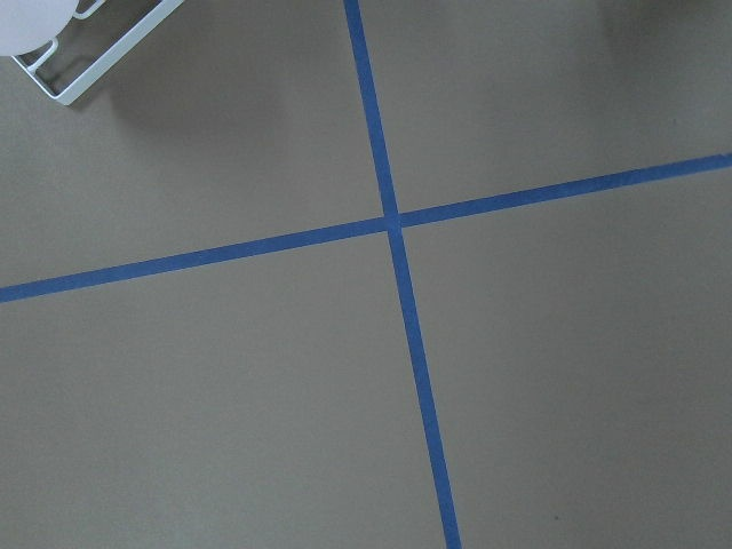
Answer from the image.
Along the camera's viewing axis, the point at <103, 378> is 361 millimetres out.
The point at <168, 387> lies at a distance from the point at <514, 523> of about 252 millimetres.
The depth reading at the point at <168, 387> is 361 millimetres.
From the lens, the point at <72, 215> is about 362 millimetres away.
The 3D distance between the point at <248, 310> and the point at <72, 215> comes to 136 millimetres.
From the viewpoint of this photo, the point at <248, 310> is 362 millimetres away.
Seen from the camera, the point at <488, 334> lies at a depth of 362 millimetres.
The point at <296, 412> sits 361 millimetres from the camera.
